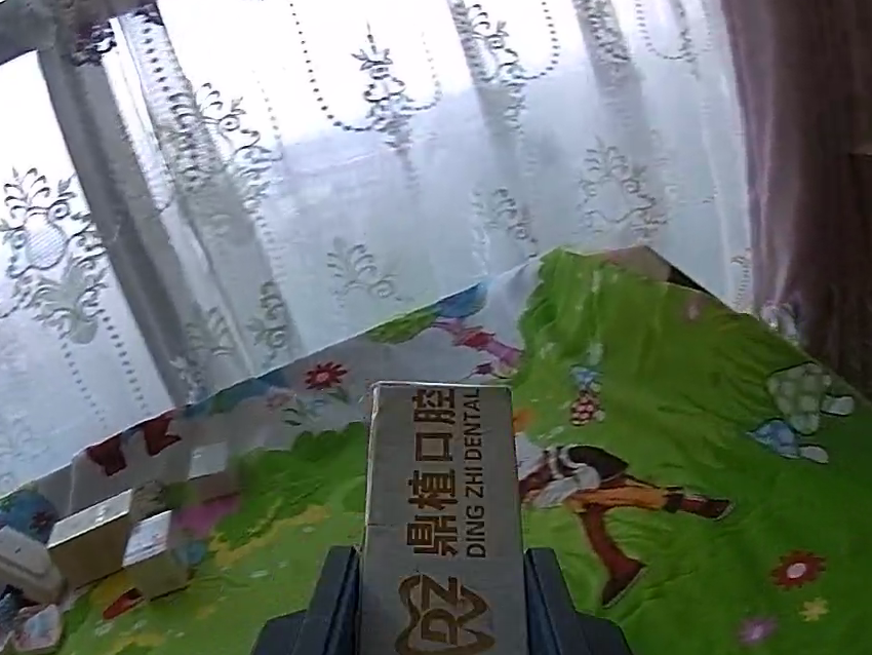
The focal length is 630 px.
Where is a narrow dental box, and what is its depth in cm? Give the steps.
Location: (443, 573)
Edge pixels: (360, 569), (524, 569)
Size in pixels = 524 - 360 = 164 px
Physical size ~ 3.0 cm
Depth = focal length * physical size / size in pixels = 630 * 3.0 / 164 = 11.5 cm
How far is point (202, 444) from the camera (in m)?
0.628
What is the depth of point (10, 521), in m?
0.540
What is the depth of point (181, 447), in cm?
62.4
